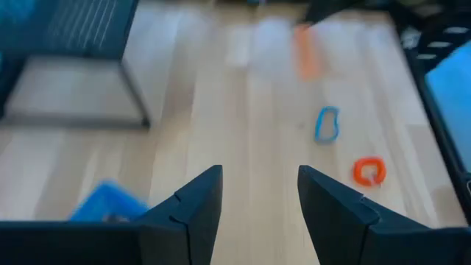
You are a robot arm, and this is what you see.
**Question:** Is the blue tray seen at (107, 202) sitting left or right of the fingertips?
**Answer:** My answer: left.

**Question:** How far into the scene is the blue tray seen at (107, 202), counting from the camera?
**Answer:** It's 29.5 centimetres away.

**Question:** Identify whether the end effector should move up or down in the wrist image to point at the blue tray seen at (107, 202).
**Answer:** Camera frame says down.

